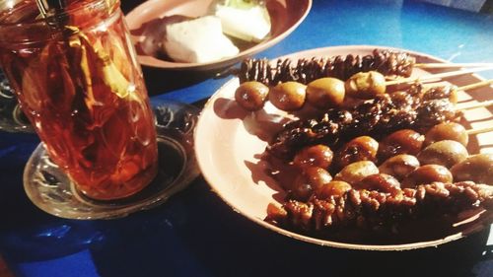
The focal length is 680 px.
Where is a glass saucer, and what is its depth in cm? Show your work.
Pixel: (156, 193)
Endpoints: (35, 203), (191, 146)
Span in the image = sqrt((191 - 35)^2 + (203 - 146)^2) = 166 px
True span ≈ 11.3 cm
Depth = focal length * true span / span in the image = 680 * 11.3 / 166 = 46.3 cm
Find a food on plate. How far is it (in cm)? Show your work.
Pixel: (362, 122)
Endpoints: (269, 144), (453, 104)
Span in the image = sqrt((453 - 269)^2 + (144 - 104)^2) = 188 px
True span ≈ 12.5 cm
Depth = focal length * true span / span in the image = 680 * 12.5 / 188 = 45.2 cm
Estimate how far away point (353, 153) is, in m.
0.434
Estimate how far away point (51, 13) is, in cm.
36.4
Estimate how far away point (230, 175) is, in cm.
42.0
